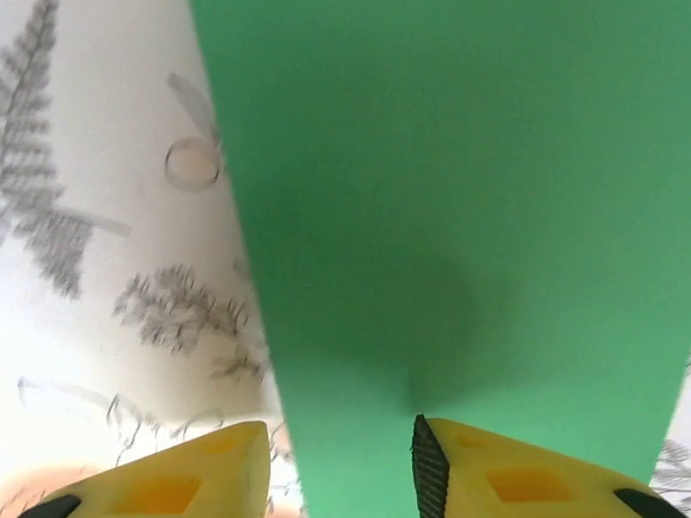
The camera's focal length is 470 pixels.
> Where along the depth axis is the point at x=547, y=404, counting from the camera?
a: 5.3 centimeters
b: 11.2 centimeters
b
> How much more remote from the camera is the point at x=489, y=338 than the point at x=329, y=45?
a: 5.9 centimeters
b: 2.9 centimeters
c: 1.4 centimeters
b
> Looking at this photo, is the point at x=132, y=195 or the point at x=651, y=312 farther from where the picture was taken?
a: the point at x=132, y=195
b: the point at x=651, y=312
b
> How far from the camera would you say the point at x=593, y=284 is?
a: 6.3 centimeters
b: 10.1 centimeters
b
> How far away does the point at x=542, y=368 sit from the point where this was shot?
a: 44.3 centimeters
b: 21.8 centimeters
c: 10.7 centimeters
d: 90.3 centimeters
c
> How far from the point at x=489, y=338 is the point at x=132, y=195?
a: 11.6 centimeters
b: 7.7 centimeters
b
> The point at x=547, y=404 is how far from the point at x=542, y=368?
1.1 centimeters
